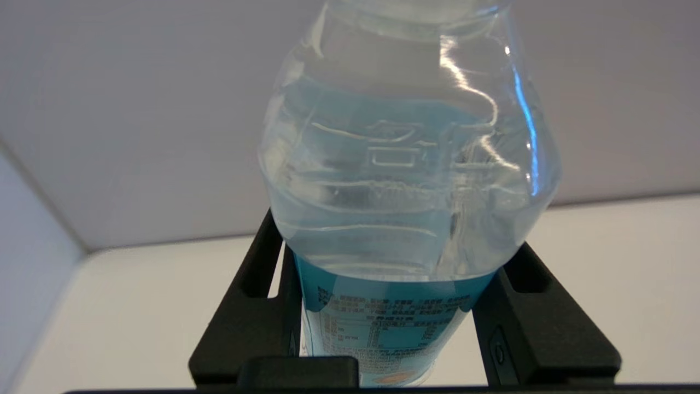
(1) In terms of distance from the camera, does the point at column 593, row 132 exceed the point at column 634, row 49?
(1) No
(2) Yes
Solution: 2
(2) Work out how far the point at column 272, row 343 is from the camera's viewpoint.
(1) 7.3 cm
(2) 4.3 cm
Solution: 1
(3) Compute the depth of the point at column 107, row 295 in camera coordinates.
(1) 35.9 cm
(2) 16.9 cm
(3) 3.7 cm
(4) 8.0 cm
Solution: 1
